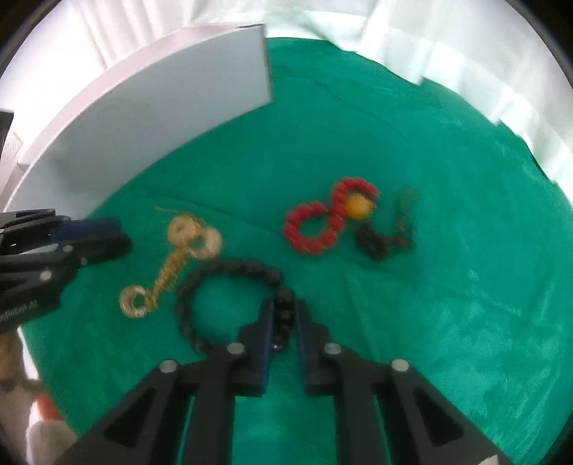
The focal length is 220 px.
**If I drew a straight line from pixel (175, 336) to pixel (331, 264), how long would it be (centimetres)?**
roughly 11.3 cm

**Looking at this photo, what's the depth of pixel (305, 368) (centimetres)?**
roughly 7.2 cm

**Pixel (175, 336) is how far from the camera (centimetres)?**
roughly 12.4 cm

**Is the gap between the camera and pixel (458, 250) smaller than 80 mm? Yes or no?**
no

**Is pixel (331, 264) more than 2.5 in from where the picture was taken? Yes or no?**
yes

